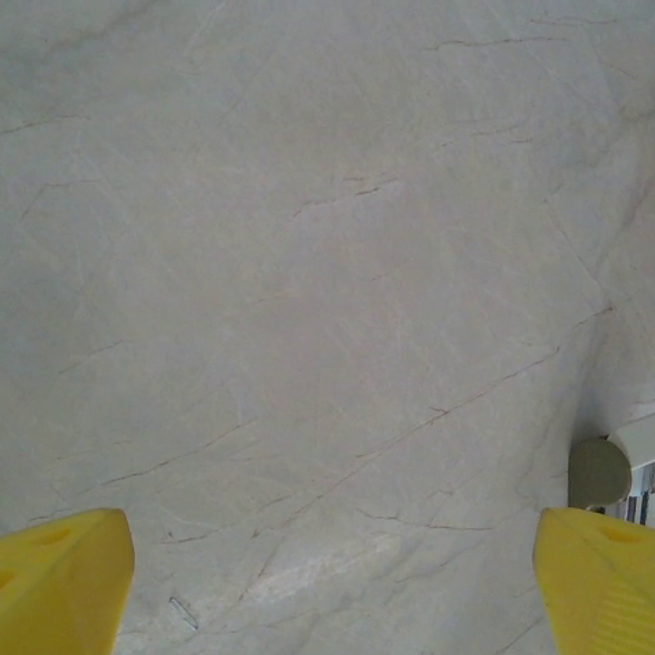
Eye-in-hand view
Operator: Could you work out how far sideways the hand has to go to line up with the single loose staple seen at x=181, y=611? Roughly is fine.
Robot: left: 0.04 meters
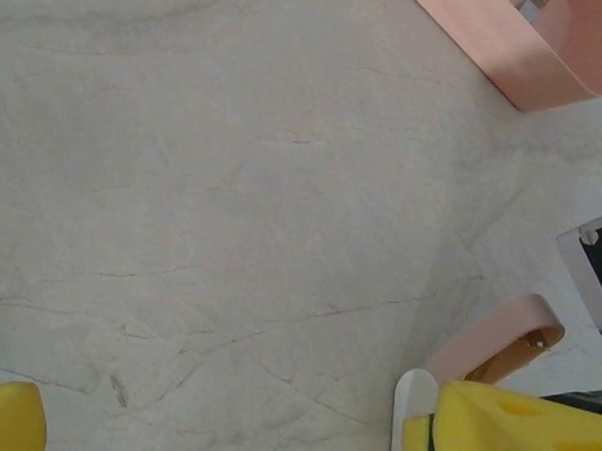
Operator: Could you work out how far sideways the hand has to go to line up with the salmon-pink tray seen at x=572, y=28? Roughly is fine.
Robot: right: 0.23 meters
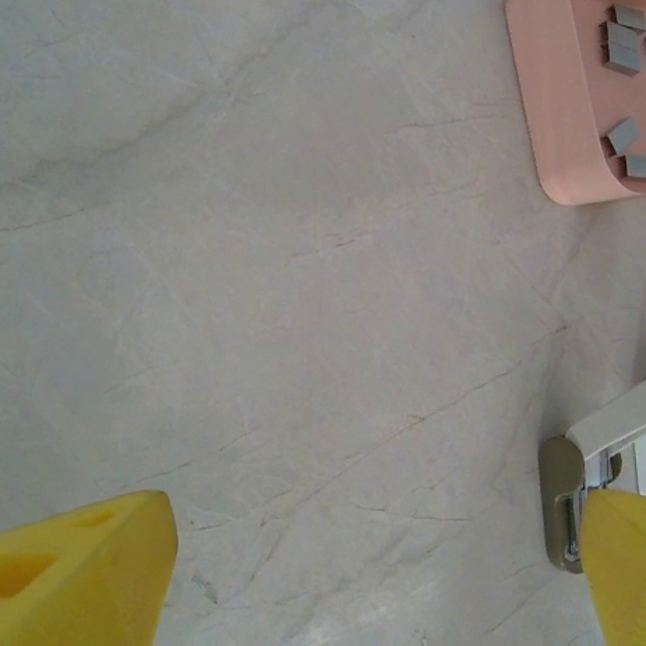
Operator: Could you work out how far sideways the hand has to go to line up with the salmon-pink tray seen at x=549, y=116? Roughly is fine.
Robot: right: 0.08 meters
